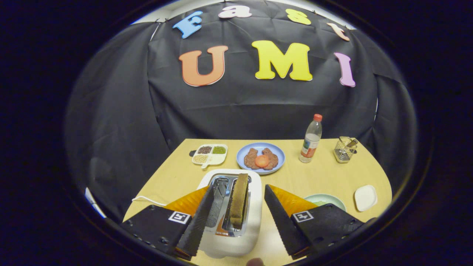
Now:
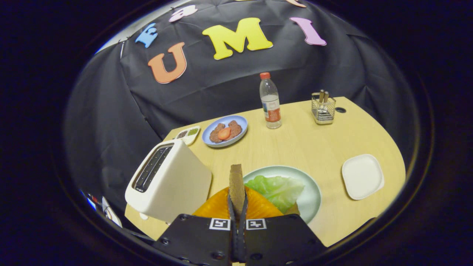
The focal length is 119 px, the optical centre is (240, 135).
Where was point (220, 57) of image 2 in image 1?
[261, 77]
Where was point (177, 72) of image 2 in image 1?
[210, 78]
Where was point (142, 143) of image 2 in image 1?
[145, 145]
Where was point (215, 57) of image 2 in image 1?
[257, 75]
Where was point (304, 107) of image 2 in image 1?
[325, 145]
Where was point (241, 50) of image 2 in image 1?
[283, 76]
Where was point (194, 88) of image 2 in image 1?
[225, 101]
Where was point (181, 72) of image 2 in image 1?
[215, 80]
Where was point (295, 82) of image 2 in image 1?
hidden
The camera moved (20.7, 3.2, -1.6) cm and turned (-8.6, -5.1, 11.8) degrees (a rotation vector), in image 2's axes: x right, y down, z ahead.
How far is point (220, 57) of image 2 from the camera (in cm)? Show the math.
In image 1: (261, 77)
Lens distortion: too large to triangulate
Estimated depth ≈ 55.8 cm
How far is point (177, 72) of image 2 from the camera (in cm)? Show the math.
In image 1: (210, 78)
Lens distortion: too large to triangulate
Estimated depth ≈ 59.7 cm
